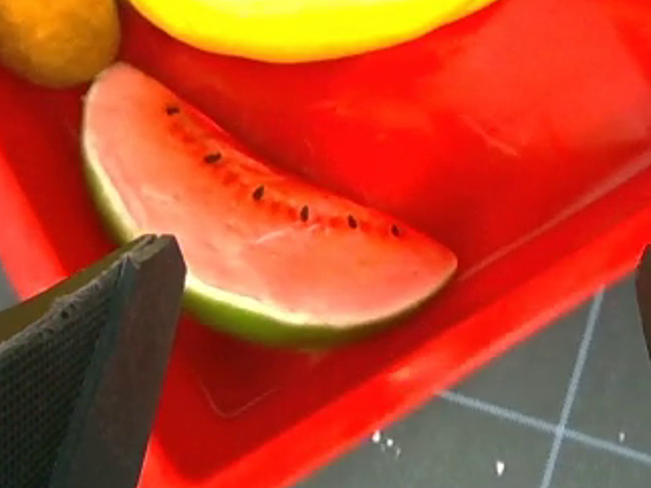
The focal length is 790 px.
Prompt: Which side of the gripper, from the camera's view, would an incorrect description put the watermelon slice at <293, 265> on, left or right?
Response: right

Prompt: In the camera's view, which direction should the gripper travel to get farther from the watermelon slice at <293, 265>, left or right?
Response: right

